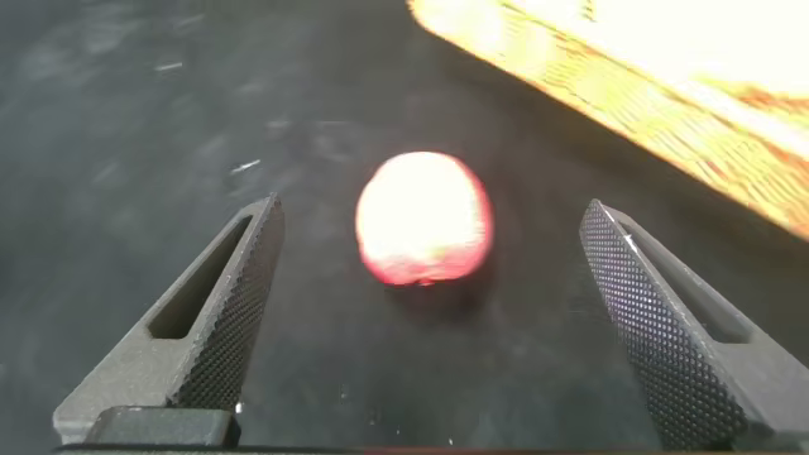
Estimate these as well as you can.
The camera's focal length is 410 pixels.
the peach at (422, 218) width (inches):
2.8
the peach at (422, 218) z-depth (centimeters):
19.2
